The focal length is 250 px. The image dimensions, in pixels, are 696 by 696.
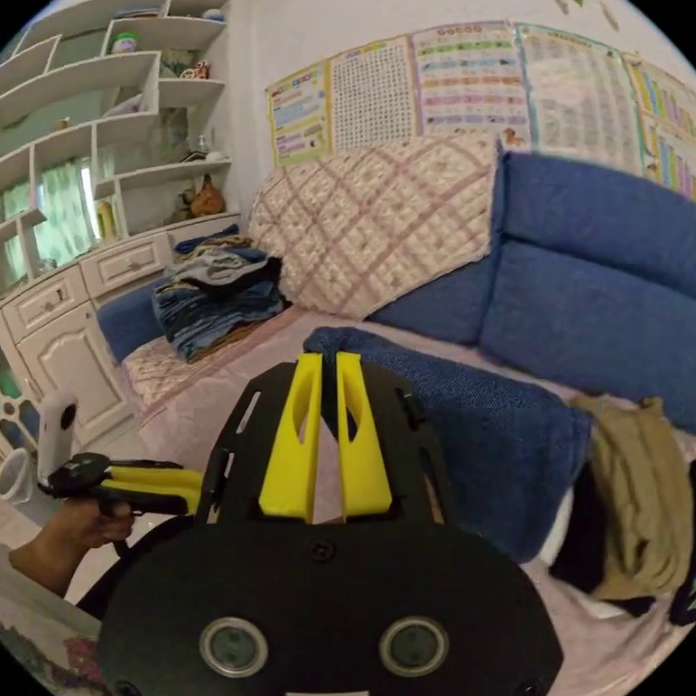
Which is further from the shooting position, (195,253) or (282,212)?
(282,212)

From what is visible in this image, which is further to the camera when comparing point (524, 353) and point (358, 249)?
point (358, 249)

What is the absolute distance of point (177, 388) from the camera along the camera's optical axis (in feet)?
3.262

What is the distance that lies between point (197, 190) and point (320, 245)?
7.397 feet

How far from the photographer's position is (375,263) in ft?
3.691

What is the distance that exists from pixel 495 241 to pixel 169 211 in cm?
354.2

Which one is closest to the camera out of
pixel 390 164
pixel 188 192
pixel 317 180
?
pixel 390 164

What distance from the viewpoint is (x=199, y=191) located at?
2.051 meters

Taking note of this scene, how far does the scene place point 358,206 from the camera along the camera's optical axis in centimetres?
113.1

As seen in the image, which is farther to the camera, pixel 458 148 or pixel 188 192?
pixel 188 192

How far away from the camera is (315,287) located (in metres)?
1.368

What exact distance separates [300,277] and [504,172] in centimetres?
118.7

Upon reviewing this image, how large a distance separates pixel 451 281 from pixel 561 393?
647 mm

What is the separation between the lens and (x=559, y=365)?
2.483 feet

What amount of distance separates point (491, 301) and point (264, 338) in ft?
3.646

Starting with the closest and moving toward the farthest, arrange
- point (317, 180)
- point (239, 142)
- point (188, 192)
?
point (317, 180)
point (239, 142)
point (188, 192)

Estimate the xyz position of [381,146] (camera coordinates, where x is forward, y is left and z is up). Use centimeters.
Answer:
(103.5, -17.3, 100.9)

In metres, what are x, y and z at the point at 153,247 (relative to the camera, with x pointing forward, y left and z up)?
(1.628, 1.597, 0.845)

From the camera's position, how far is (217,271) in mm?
1184

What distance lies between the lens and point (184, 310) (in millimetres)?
1146

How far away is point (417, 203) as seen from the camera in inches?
38.36

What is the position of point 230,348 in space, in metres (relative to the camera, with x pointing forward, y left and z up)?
(1.246, 0.619, -0.001)

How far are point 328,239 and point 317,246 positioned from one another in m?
0.082
